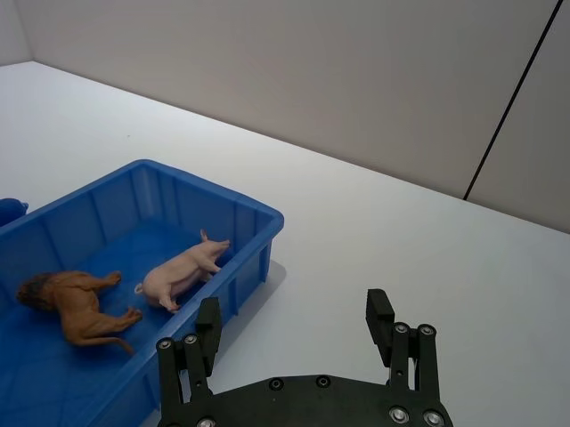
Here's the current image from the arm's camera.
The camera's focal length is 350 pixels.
Depth estimate for the spot at <465, 173>, please.
A) 84.9 in
B) 9.1 in
C) 19.2 in
D) 40.4 in
C
Please tell me the depth of the spot at <309, 373> as seen from the camera.
A) 65.2 in
B) 10.8 in
C) 19.7 in
D) 35.8 in
B
please estimate depth for the spot at <142, 337>
A) 2.8 in
B) 4.4 in
C) 11.1 in
D) 7.0 in
C
Of the spot at <223, 81> and the spot at <189, 303>, which one is farther from the camera?
A) the spot at <189, 303>
B) the spot at <223, 81>
B
Say the depth of the spot at <282, 57>.
A) 20.8 in
B) 37.1 in
A
Measure how far the spot at <223, 81> and the spot at <189, 303> are from each other.
A) 11.8 in
B) 18.6 in
B
